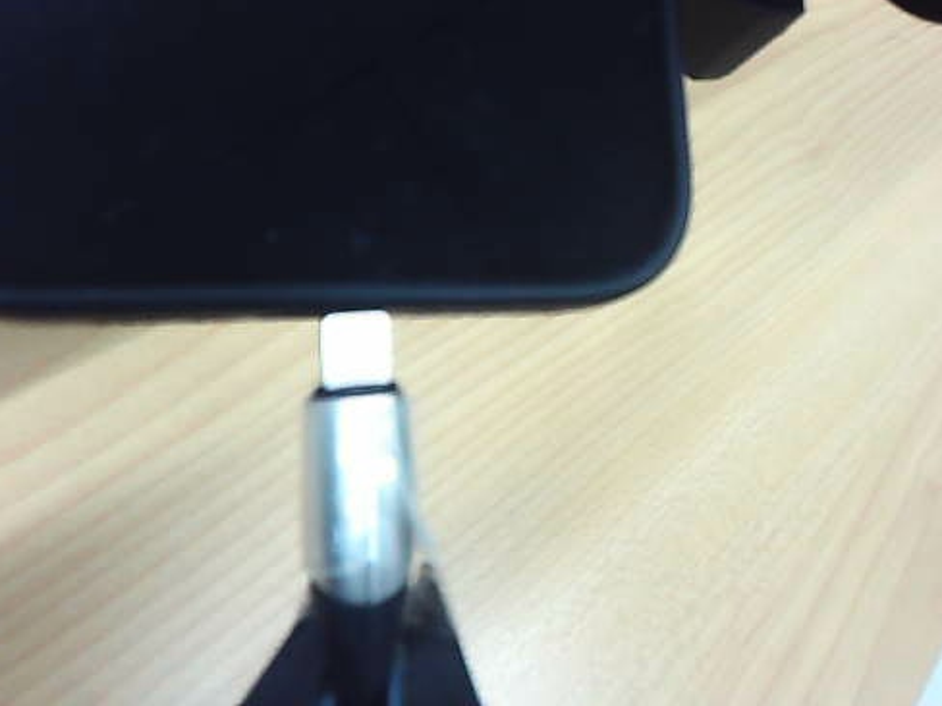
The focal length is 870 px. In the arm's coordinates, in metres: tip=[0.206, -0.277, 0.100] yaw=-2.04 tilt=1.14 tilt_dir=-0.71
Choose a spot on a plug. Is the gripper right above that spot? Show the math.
Plug: pixel (358, 436)
Where the gripper would land: (203, 672)
Error right in the picture ≈ -0.012 m (measured in the arm's xy plane; from this camera angle, the point appears right of the landing spot)
Error up in the picture ≈ 0.010 m
Picture right, in the arm's axes = (cos(yaw), sin(yaw)) = (cos(-2.04), sin(-2.04)) = (-0.452, -0.892)
Picture up, in the arm's axes = (-sin(yaw), cos(yaw)) = (0.892, -0.452)
Move = error right · picture right + error up · picture up = -0.012 · (-0.452, -0.892) + 0.010 · (0.892, -0.452) = (0.014, 0.006) m
New position = tip + move = (0.206, -0.277) + (0.014, 0.006) = (0.220, -0.271) m
Distance to move = √(0.014² + 0.006²) = 0.015 m
Lined up (within 0.02 m)? 0.015 < 0.02, so yes
